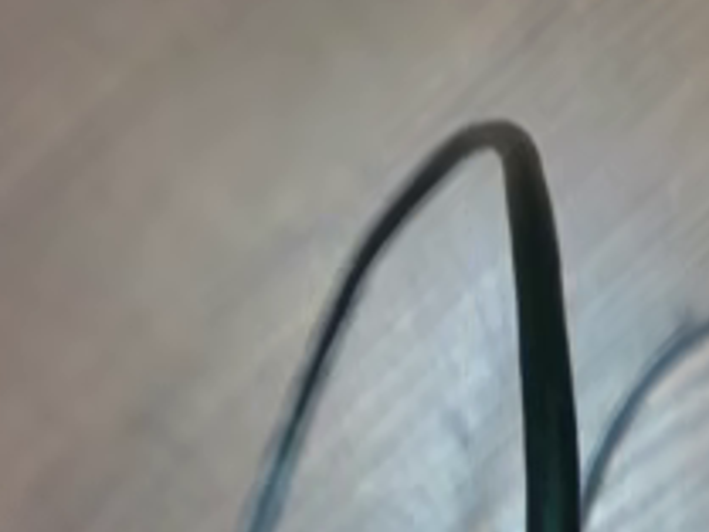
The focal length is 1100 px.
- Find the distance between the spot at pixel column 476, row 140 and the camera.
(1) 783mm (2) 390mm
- 2
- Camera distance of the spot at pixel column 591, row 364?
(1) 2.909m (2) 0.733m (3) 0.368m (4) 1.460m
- 3
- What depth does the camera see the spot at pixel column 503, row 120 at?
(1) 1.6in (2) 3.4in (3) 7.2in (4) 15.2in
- 4
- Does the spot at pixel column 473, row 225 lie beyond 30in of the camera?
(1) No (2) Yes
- 1
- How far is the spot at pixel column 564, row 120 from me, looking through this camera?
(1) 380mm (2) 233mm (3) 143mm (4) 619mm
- 1
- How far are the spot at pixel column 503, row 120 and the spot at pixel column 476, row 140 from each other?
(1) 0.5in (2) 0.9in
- 1
